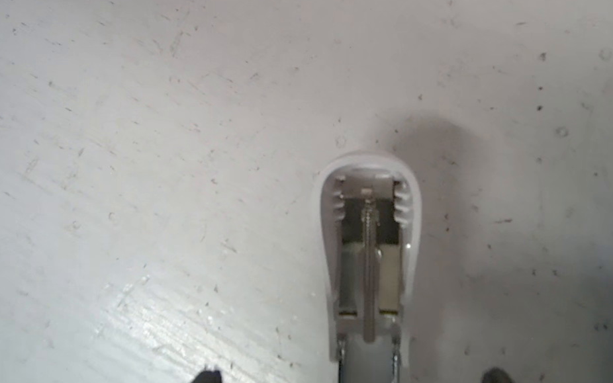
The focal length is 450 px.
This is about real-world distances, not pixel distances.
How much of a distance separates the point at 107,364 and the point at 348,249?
94 mm

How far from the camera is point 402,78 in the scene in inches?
5.80

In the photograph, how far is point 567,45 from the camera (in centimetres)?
13.7

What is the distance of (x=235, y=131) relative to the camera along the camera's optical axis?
0.16m

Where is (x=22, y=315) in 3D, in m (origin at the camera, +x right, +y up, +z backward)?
(-0.096, -0.038, -0.170)

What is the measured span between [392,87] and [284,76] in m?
0.04

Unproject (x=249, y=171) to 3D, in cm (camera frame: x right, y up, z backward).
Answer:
(-1.9, 0.7, -15.6)

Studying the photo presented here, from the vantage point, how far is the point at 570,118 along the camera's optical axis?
0.446 ft

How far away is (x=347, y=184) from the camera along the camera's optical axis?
0.11 m

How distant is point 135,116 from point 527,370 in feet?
0.50

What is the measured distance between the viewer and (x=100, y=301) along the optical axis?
16.5 centimetres

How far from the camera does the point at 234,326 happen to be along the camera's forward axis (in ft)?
0.51

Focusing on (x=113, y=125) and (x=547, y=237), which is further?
(x=113, y=125)

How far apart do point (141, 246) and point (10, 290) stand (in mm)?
49

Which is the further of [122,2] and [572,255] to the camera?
[122,2]

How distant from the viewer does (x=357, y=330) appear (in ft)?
0.43

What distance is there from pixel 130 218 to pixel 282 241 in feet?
0.18

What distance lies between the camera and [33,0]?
0.581ft

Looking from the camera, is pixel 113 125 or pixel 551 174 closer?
pixel 551 174

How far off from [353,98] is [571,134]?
72mm

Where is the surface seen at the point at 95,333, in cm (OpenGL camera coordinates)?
(-7.0, -4.3, -16.5)
